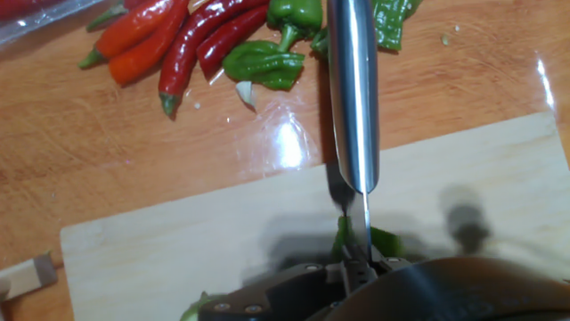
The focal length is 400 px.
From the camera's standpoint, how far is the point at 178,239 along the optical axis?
0.852 feet

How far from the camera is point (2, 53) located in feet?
0.938

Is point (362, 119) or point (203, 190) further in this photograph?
point (203, 190)

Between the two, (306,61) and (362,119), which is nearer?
(362,119)

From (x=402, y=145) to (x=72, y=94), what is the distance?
0.231 meters

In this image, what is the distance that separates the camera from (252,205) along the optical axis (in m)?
0.263

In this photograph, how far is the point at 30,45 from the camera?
287mm

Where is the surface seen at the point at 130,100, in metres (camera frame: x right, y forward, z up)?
(-0.113, 0.284, 0.044)

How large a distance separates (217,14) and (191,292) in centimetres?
18.4

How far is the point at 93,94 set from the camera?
0.284 m

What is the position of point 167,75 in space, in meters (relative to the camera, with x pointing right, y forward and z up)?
(-0.083, 0.271, 0.058)

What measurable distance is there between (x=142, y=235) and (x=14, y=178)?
0.104 meters

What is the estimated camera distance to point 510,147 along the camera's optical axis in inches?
10.63

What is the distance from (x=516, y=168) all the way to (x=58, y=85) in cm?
31.8

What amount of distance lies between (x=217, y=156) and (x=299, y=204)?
0.223ft

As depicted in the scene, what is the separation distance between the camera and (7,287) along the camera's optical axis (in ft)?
0.821

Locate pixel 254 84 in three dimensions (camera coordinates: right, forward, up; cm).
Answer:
(-2.6, 28.5, 5.5)

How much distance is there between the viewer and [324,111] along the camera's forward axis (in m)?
0.285

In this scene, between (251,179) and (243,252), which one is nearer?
(243,252)

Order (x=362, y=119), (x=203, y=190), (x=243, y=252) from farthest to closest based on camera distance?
(x=203, y=190), (x=243, y=252), (x=362, y=119)

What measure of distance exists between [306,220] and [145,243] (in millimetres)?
105

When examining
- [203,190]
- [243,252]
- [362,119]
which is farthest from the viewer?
[203,190]

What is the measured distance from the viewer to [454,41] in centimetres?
29.1
